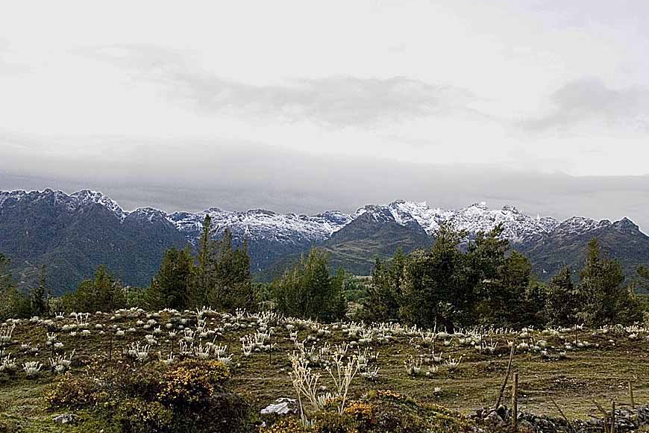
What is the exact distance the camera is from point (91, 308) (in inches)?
1900

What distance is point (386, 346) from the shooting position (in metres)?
19.0

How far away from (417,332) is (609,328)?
9.54 meters

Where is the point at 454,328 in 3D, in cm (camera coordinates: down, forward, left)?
(756, 3202, -880)

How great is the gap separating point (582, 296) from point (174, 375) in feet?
143

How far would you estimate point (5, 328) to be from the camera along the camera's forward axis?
62.9 feet

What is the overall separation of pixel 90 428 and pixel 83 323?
11655mm

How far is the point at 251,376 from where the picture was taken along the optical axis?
559 inches

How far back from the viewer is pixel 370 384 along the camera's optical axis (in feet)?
45.8

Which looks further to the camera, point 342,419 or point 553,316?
point 553,316

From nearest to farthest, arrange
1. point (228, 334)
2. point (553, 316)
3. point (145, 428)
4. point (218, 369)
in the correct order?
point (145, 428), point (218, 369), point (228, 334), point (553, 316)

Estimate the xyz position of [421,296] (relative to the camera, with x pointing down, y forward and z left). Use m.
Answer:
(5.78, 34.42, -7.00)

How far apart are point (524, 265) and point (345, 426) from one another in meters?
33.3

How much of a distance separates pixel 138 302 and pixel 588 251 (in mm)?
51638

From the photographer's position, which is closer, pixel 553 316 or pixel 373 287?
pixel 553 316

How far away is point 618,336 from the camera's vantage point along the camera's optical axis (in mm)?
21092

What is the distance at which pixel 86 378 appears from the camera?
36.2 feet

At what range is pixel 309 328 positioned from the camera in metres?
21.2

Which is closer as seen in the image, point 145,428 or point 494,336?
point 145,428

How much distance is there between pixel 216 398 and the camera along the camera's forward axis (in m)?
10.1

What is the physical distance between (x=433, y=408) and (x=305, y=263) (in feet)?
122

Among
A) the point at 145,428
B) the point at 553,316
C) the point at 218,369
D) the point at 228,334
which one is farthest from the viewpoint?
the point at 553,316

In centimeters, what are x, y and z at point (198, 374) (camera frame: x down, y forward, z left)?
(342, 1041, 273)
